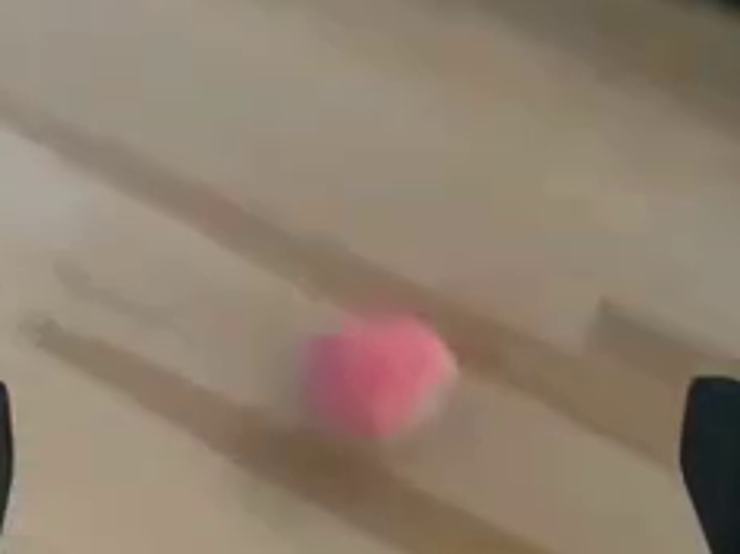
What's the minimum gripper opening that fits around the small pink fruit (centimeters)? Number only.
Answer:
3.4
